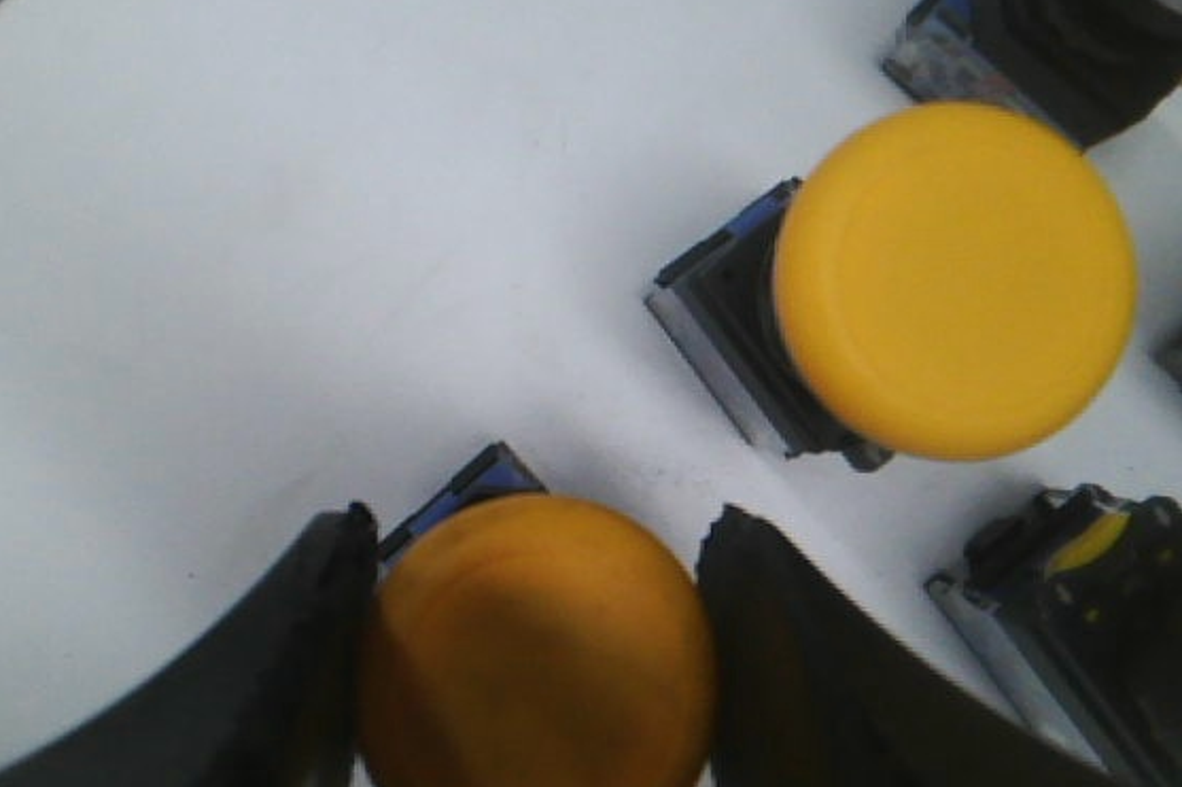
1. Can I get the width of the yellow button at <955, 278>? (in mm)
Just about 38 mm.
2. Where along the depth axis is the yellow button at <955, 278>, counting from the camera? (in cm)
The depth is 11.0 cm.
